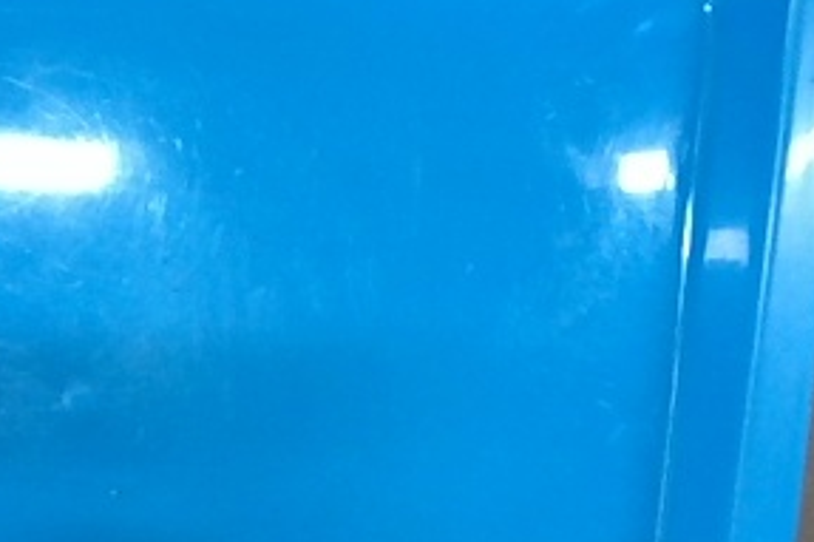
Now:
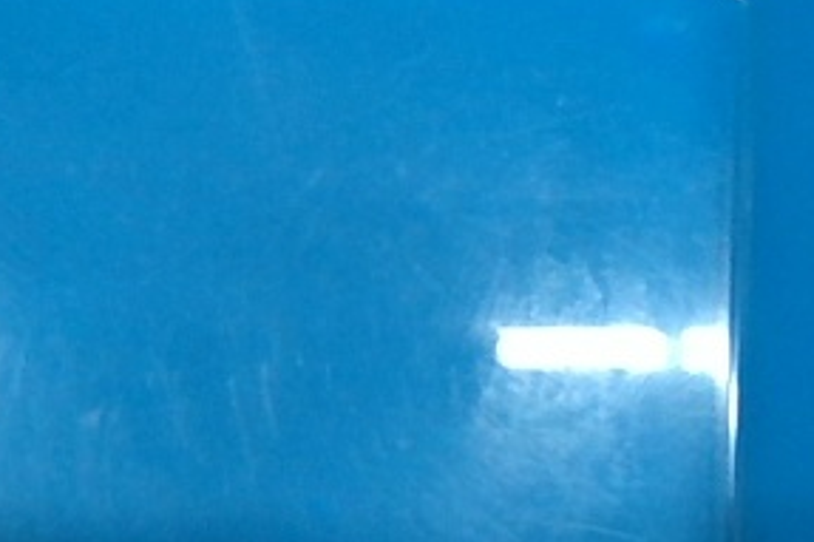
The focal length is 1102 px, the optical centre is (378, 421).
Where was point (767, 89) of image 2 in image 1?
[719, 78]
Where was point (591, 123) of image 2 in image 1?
[596, 99]
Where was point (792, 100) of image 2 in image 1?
[731, 91]
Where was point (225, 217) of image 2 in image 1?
[346, 161]
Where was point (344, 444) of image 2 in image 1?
[419, 314]
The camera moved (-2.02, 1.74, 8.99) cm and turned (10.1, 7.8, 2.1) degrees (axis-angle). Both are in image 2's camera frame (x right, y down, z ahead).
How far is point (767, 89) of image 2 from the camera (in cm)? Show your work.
In image 1: (719, 78)
Lens distortion: small
Corrected for the turn = (719, 78) rotated by (-10.1, -7.8, -2.1) degrees = (542, 281)
Parallax in x = 542 - 767 = -225 px
Pixels from centre = 542 - 378 = 164 px
Depth = (focal length * move right - pixels from centre * move ahead) / parallax = (1102 * (-2.02) - 164 * 8.99) / (-225) = (-2226.04 - 1474.36) / (-225) = -3700.4 / (-225) = 16.4 cm
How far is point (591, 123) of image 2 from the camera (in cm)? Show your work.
In image 1: (596, 99)
Lens distortion: small
Corrected for the turn = (596, 99) rotated by (-10.1, -7.8, -2.1) degrees = (430, 301)
Parallax in y = 301 - 123 = 178 px
Pixels from centre = 301 - 421 = -120 px
Depth = (focal length * move down - pixels from centre * move ahead) / parallax = (1102 * 1.74 - (-120) * 8.99) / 178 = (1917.48 - (-1078.8)) / 178 = 2996.28 / 178 = 16.8 cm
